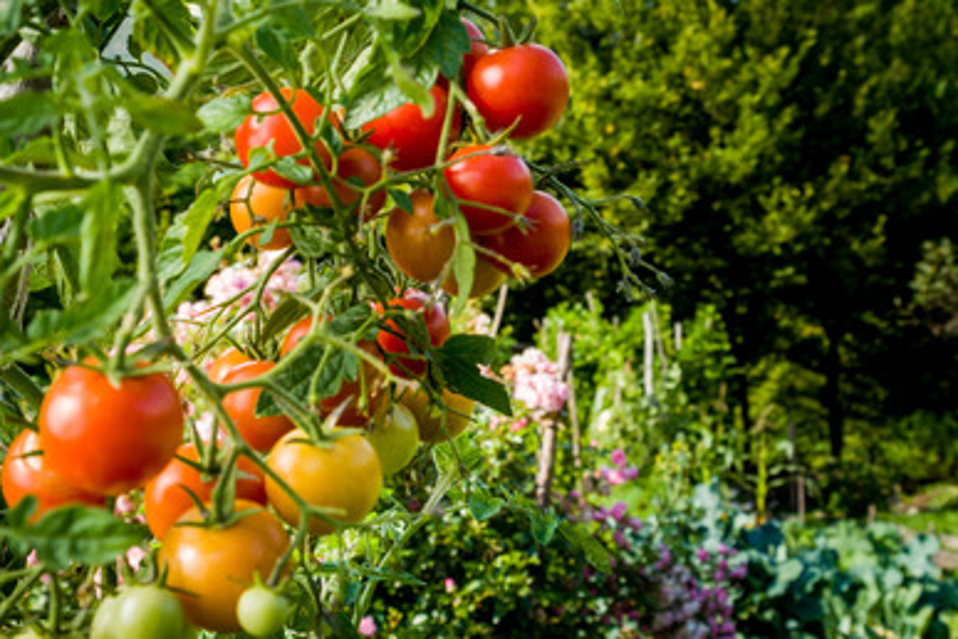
Jaw opening for the ripe red tomato at <110, 429>? Tell me briefly. Close to 0.062 m.
From this vantage point, how far off is the ripe red tomato at <110, 429>? Answer in a sentence. That's 0.572 m.
Estimate the distance that separates the cluster of tomatoes at <273, 449> and the ripe red tomato at <110, 429>. Tell me briefly. Somewhere around 0.113 m.
